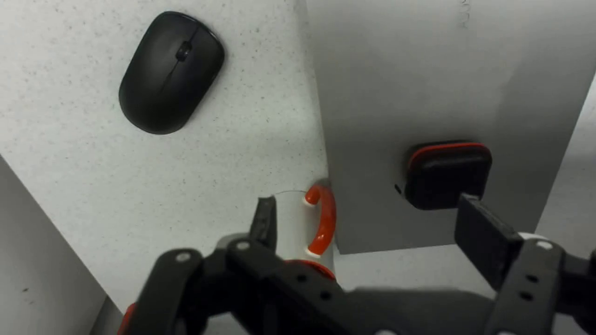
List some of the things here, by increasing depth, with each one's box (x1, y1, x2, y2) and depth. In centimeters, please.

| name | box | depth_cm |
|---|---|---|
| black computer mouse | [119, 12, 224, 134] | 27.6 |
| gray metal plate | [307, 0, 596, 253] | 28.8 |
| white mug with red handle | [275, 185, 336, 279] | 35.0 |

